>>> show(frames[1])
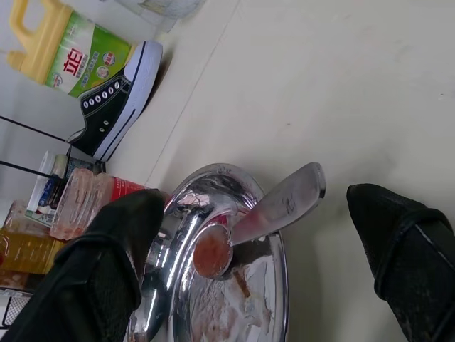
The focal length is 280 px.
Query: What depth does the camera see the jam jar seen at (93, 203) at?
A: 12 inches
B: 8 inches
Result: B
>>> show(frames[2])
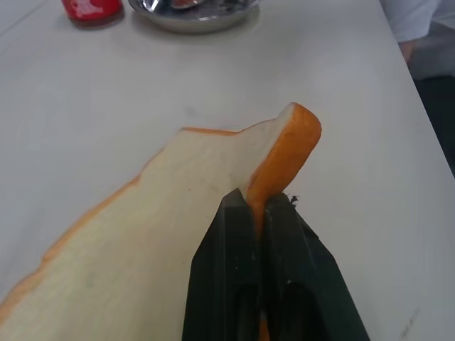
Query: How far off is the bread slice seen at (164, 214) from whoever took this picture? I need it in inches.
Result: 5 inches.
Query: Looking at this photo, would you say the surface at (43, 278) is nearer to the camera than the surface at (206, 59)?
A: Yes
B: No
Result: A
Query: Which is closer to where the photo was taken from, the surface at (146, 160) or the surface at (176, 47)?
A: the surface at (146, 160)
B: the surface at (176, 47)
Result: A
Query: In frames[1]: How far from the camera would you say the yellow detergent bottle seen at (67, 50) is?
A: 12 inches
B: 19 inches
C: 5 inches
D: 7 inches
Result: B
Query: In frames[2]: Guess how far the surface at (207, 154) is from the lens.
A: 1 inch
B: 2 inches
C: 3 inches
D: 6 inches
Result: D
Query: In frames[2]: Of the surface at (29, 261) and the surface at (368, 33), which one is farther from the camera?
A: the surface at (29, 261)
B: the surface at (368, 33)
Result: B
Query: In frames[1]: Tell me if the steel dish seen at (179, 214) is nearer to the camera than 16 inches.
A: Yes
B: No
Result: A
